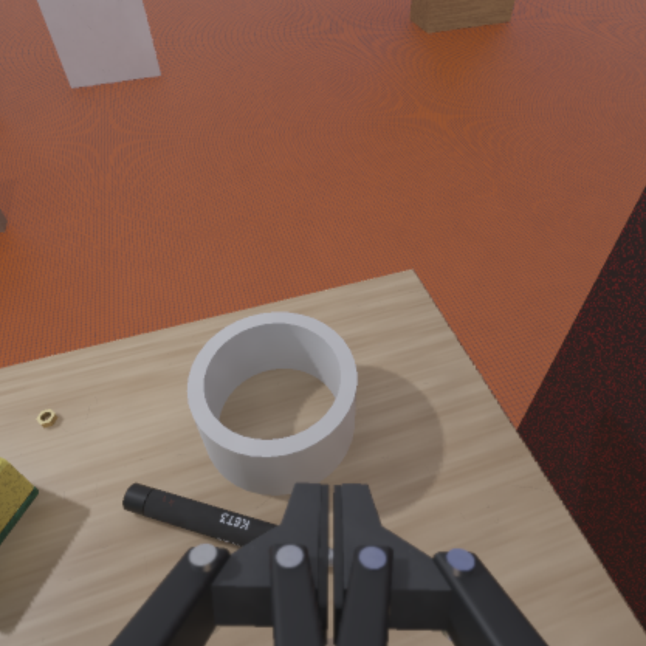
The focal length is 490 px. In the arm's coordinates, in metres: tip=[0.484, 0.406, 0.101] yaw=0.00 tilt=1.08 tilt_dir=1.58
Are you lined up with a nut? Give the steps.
Nut: at (47, 414)
Going straight down, the gripper lands at: (334, 641)
Offset right in the image ~ -0.181 m
Offset up in the image ~ 0.113 m
Image right, in the arm's axes = (cos(yaw), sin(yaw)) = (cos(0.00), sin(0.00)) = (1.000, 0.000)
Image up, in the arm's axes = (-sin(yaw), cos(yaw)) = (0.000, 1.000)
Move = offset right * image right + offset up * image up = -0.181 * (1.000, 0.000) + 0.113 * (0.000, 1.000) = (-0.181, 0.113) m
Target = tip + move = (0.484, 0.406) + (-0.181, 0.113) = (0.303, 0.519) m
Distance to move = sqrt((-0.181)**2 + 0.113**2) = 0.213 m
Lined up (within 0.02 m)? 0.213 >= 0.02, so no
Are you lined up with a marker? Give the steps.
Marker: at (197, 516)
Going straight down, the gripper lands at: (334, 641)
Offset right in the image ~ -0.070 m
Offset up in the image ~ 0.049 m
Image right, in the arm's axes = (cos(yaw), sin(yaw)) = (cos(0.00), sin(0.00)) = (1.000, 0.000)
Image up, in the arm's axes = (-sin(yaw), cos(yaw)) = (0.000, 1.000)
Move = offset right * image right + offset up * image up = -0.070 * (1.000, 0.000) + 0.049 * (0.000, 1.000) = (-0.070, 0.049) m
Target = tip + move = (0.484, 0.406) + (-0.070, 0.049) = (0.414, 0.455) m
Distance to move = sqrt((-0.070)**2 + 0.049**2) = 0.085 m
Lined up (within 0.02 m)? 0.085 >= 0.02, so no
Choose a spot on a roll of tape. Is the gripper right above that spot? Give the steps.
Roll of tape: at (265, 353)
Going straight down, the gripper lands at: (334, 641)
Offset right in the image ~ -0.045 m
Offset up in the image ~ 0.149 m
Image right, in the arm's axes = (cos(yaw), sin(yaw)) = (cos(0.00), sin(0.00)) = (1.000, 0.000)
Image up, in the arm's axes = (-sin(yaw), cos(yaw)) = (0.000, 1.000)
Move = offset right * image right + offset up * image up = -0.045 * (1.000, 0.000) + 0.149 * (0.000, 1.000) = (-0.045, 0.149) m
Target = tip + move = (0.484, 0.406) + (-0.045, 0.149) = (0.439, 0.555) m
Distance to move = sqrt((-0.045)**2 + 0.149**2) = 0.156 m
Lined up (within 0.02 m)? 0.156 >= 0.02, so no
